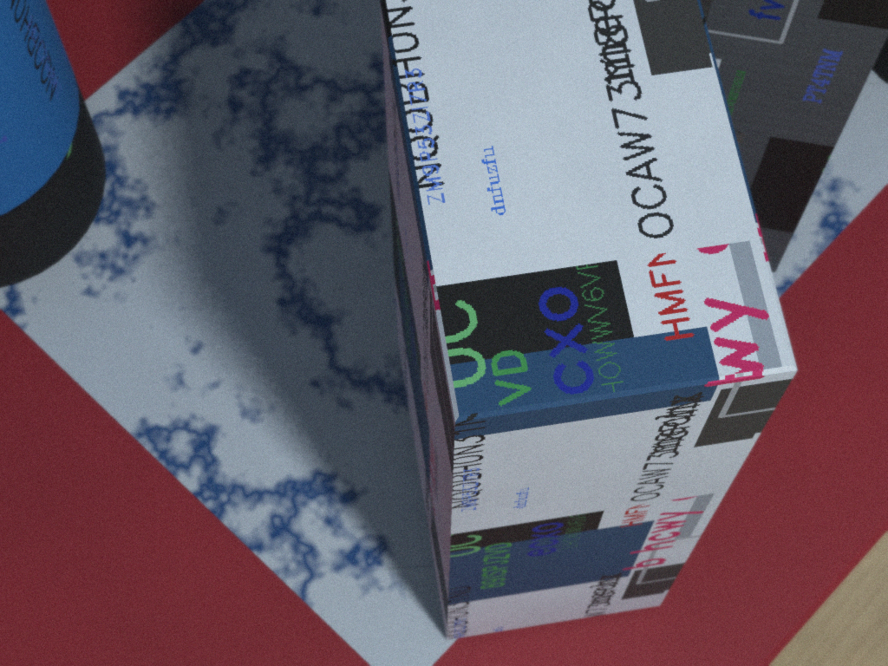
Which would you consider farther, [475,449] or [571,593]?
[571,593]

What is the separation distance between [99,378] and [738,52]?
0.703 ft

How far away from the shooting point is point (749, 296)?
289mm

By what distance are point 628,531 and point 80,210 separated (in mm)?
211

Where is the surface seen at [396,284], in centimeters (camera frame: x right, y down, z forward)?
(-1.3, -1.3, 43.6)

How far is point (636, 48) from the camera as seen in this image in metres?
0.309

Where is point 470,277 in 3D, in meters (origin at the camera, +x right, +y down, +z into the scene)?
(0.005, -0.010, 0.290)

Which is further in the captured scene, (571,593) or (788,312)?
(788,312)

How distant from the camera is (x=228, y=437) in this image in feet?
1.563

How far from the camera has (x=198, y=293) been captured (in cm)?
49.4

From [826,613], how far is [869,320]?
85.6cm

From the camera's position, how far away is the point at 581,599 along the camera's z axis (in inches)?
17.04

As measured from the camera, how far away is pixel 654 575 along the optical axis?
0.420 metres

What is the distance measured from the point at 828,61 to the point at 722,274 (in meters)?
0.119

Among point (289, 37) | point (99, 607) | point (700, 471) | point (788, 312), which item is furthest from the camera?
point (289, 37)

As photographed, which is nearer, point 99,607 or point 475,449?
point 475,449

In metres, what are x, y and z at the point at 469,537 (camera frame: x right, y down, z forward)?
(0.006, 0.045, 0.354)

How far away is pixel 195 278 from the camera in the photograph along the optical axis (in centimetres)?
49.6

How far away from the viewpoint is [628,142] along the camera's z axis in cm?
30.1

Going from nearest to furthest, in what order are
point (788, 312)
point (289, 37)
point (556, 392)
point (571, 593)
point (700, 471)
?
point (556, 392) < point (700, 471) < point (571, 593) < point (788, 312) < point (289, 37)

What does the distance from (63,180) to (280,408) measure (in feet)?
0.302

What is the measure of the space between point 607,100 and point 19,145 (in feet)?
0.648

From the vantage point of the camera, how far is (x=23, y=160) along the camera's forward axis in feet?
1.457
